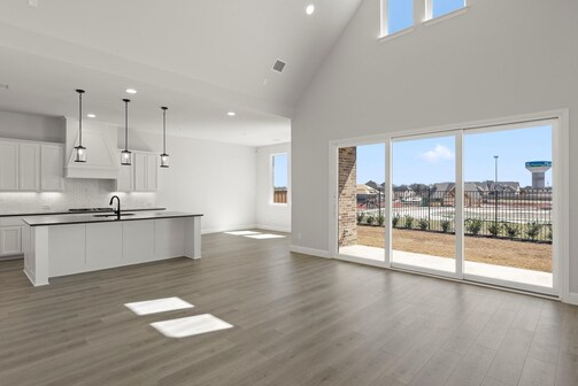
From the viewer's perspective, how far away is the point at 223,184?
10.5 metres

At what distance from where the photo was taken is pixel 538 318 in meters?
3.56

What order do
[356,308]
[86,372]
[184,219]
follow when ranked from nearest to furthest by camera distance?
[86,372] → [356,308] → [184,219]

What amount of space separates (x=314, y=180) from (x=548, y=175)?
372 cm

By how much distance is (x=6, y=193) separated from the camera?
6.19 metres

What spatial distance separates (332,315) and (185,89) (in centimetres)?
410

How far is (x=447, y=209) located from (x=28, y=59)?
6132mm

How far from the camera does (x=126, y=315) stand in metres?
3.40

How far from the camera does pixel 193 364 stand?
8.12ft

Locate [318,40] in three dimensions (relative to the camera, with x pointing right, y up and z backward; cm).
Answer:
(54, 285, -602)

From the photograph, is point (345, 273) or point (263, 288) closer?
point (263, 288)

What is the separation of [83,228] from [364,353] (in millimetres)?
4701

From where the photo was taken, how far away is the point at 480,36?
4678mm

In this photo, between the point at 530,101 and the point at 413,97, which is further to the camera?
the point at 413,97

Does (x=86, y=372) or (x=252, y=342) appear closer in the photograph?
(x=86, y=372)

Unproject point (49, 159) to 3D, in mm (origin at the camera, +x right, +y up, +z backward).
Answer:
(-5032, 714, -6531)

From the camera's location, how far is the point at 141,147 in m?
8.45

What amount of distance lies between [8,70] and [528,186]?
7.18m

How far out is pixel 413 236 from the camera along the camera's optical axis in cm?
556

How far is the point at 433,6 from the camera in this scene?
528 cm

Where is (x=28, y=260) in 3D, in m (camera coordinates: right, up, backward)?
(-4.12, -1.06, -4.90)

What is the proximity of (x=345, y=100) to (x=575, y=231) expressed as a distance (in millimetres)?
3909

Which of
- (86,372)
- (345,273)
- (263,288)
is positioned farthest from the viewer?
(345,273)
